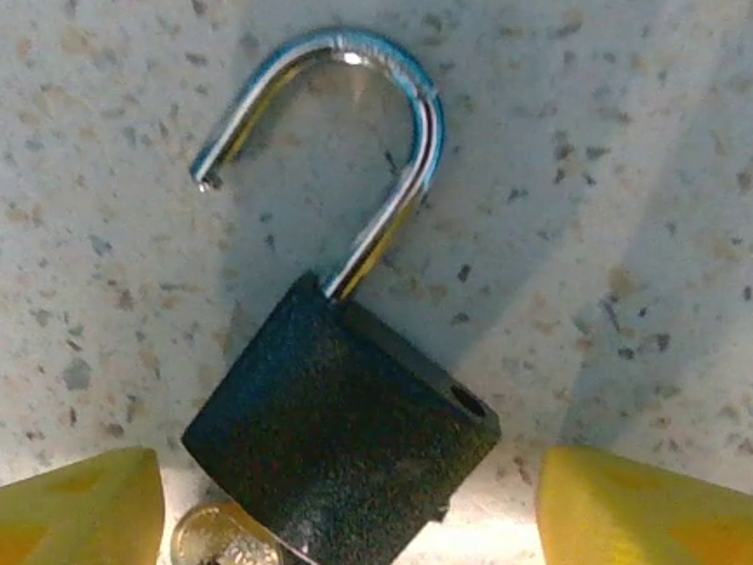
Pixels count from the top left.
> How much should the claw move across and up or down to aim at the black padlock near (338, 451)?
Left: 2 millimeters, up: 10 millimeters
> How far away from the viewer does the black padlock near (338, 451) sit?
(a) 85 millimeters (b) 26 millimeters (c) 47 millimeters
(a)
